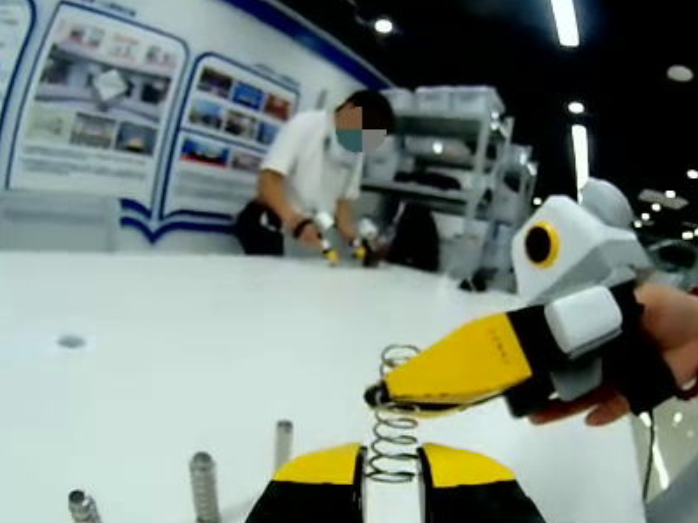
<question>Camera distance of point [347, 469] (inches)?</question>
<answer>3.4</answer>
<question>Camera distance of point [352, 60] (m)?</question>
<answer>3.133</answer>
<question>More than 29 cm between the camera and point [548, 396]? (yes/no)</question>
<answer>no</answer>
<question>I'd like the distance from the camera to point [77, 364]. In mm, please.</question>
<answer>318</answer>
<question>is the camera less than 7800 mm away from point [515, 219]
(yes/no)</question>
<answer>yes</answer>
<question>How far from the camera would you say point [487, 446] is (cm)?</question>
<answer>32.4</answer>
